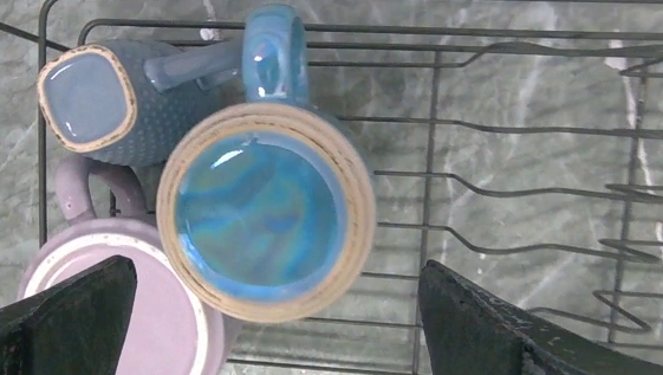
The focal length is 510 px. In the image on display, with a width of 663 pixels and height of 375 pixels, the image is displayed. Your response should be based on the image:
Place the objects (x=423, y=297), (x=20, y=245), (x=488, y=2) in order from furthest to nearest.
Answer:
(x=20, y=245) > (x=488, y=2) > (x=423, y=297)

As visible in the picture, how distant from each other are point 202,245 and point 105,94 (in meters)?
0.08

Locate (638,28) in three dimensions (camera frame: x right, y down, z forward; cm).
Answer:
(17.3, -8.9, 30.2)

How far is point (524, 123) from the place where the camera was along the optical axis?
1.020 feet

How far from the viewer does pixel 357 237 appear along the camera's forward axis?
0.18 metres

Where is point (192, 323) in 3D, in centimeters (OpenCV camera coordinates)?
(-6.2, 6.0, 22.0)

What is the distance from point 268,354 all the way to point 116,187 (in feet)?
0.48

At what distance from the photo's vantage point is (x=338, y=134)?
0.608 feet

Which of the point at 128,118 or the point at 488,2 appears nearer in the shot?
the point at 128,118

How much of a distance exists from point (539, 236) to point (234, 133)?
21.3 centimetres

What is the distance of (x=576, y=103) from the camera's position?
12.13 inches

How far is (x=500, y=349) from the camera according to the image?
3.55 inches

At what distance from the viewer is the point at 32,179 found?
0.34 m

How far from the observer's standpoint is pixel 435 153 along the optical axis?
1.036 feet

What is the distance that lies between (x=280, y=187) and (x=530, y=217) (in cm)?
18.9

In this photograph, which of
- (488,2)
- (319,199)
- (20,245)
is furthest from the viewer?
(20,245)

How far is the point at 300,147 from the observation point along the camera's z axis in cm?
18.4

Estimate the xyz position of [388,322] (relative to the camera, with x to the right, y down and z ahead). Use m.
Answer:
(0.036, 0.086, 0.326)

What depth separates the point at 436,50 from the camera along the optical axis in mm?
309

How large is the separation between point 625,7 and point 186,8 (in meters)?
0.26

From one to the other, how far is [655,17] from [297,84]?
22.3 centimetres

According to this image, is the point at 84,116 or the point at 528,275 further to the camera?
the point at 528,275

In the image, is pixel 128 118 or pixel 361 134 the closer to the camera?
pixel 128 118
